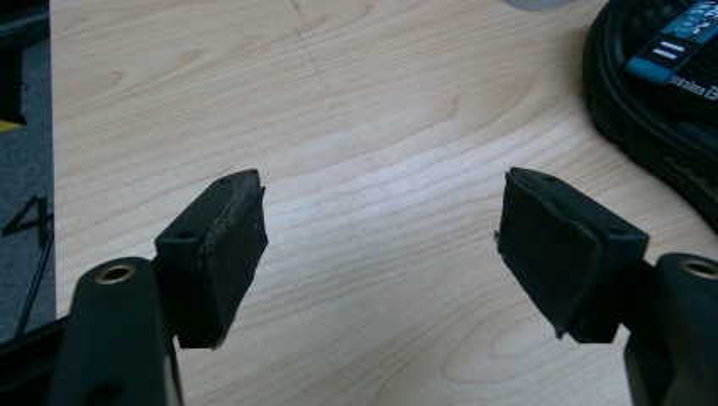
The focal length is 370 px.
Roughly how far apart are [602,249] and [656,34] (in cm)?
16.3

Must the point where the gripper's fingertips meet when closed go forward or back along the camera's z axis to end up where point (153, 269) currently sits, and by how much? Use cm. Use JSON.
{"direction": "back", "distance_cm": 3.6}

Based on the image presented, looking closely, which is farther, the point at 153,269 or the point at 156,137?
the point at 156,137

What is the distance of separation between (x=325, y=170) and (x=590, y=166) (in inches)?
5.48

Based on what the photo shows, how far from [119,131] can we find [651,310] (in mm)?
240

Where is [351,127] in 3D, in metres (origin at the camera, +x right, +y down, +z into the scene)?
(-0.004, -0.042, 0.205)

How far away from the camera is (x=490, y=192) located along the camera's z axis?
0.186 meters

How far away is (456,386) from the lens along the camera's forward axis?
14.6cm

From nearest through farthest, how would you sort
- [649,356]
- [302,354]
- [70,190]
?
[649,356], [302,354], [70,190]

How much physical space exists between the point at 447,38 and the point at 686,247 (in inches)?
6.84

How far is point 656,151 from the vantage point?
0.178 meters

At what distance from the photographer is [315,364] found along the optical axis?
150 mm

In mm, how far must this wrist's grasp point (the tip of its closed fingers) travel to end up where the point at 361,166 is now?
87

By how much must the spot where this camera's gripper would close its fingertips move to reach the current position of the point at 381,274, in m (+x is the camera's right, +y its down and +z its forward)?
(0.006, 0.037, 0.059)

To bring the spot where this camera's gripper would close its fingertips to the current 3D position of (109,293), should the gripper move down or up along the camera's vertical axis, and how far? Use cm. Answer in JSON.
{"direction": "down", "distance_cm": 2.1}

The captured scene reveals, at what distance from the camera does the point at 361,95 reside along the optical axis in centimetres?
21.5

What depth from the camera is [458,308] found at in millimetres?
160

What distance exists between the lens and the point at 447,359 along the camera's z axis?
0.493 ft

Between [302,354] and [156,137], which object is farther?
[156,137]

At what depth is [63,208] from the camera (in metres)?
0.182

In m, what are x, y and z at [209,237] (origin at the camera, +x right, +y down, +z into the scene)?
(-0.030, 0.007, 0.074)

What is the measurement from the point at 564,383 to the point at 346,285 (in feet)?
0.318

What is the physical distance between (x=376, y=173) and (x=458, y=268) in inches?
2.45

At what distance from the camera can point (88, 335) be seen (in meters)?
0.056

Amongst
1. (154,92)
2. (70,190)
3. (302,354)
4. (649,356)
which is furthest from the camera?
(154,92)

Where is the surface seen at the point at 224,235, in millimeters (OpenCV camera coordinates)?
(-29, 7, 79)

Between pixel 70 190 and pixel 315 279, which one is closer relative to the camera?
pixel 315 279
